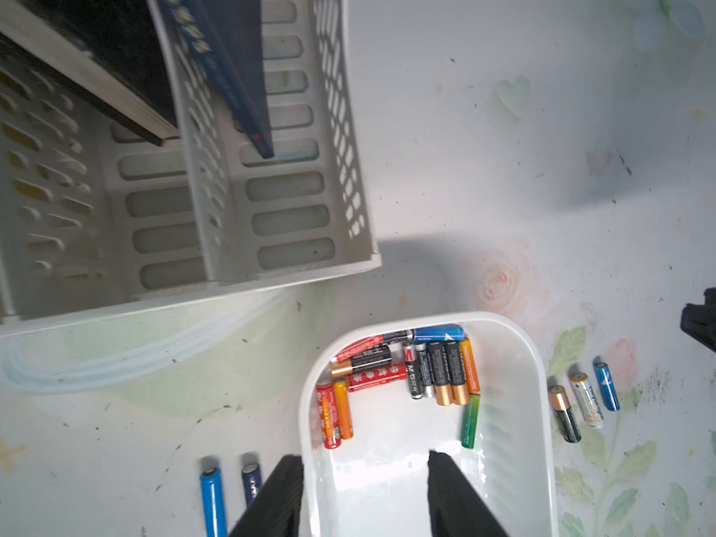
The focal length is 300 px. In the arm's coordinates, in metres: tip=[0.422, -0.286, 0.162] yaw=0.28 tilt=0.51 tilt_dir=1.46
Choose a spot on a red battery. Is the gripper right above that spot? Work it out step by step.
Red battery: at (381, 375)
Spot straight below the gripper: (329, 356)
Offset right in the picture ≈ 0.041 m
Offset up in the picture ≈ -0.017 m
Picture right, in the arm's axes = (cos(yaw), sin(yaw)) = (cos(0.28), sin(0.28)) = (0.961, 0.276)
Picture up, in the arm's axes = (-sin(yaw), cos(yaw)) = (-0.276, 0.961)
Move = offset right × picture right + offset up × picture up = 0.041 × (0.961, 0.276) + (-0.017) × (-0.276, 0.961) = (0.044, -0.005) m
Target = tip + move = (0.422, -0.286) + (0.044, -0.005) = (0.466, -0.291) m
Distance to move = √(0.044² + (-0.005)²) = 0.044 m
Lined up (within 0.02 m)? 0.044 ≥ 0.02, so no
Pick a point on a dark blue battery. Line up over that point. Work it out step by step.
Dark blue battery: at (253, 470)
Spot straight below the gripper: (329, 356)
Offset right in the picture ≈ -0.055 m
Offset up in the picture ≈ -0.079 m
Picture right, in the arm's axes = (cos(yaw), sin(yaw)) = (cos(0.28), sin(0.28)) = (0.961, 0.276)
Picture up, in the arm's axes = (-sin(yaw), cos(yaw)) = (-0.276, 0.961)
Move = offset right × picture right + offset up × picture up = -0.055 × (0.961, 0.276) + (-0.079) × (-0.276, 0.961) = (-0.031, -0.091) m
Target = tip + move = (0.422, -0.286) + (-0.031, -0.091) = (0.391, -0.377) m
Distance to move = √((-0.031)² + (-0.091)²) = 0.096 m
Lined up to begin with (within 0.02 m)? 0.096 ≥ 0.02, so no
